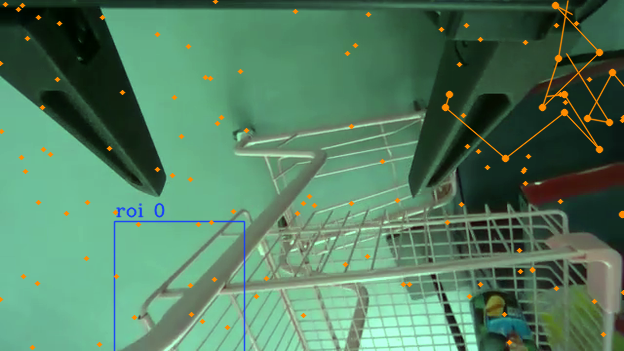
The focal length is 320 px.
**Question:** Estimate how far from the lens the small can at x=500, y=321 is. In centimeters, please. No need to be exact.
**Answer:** 41 cm or so.

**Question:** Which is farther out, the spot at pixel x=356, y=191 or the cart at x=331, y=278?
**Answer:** The spot at pixel x=356, y=191.

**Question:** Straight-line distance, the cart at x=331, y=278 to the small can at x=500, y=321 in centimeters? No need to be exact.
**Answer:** Around 26 cm.

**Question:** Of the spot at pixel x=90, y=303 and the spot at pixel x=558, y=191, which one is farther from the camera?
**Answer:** The spot at pixel x=90, y=303 is further away.

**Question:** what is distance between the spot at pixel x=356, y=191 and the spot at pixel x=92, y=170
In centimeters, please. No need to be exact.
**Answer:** About 101 cm apart.

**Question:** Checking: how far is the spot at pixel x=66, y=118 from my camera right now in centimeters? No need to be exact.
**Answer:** Roughly 7 cm.

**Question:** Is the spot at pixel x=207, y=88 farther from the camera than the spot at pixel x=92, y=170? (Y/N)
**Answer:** N

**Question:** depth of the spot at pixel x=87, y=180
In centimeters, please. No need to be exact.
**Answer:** Its depth is about 126 cm.

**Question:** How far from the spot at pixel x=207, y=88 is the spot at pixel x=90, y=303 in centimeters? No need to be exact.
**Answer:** Roughly 126 cm in a straight line.

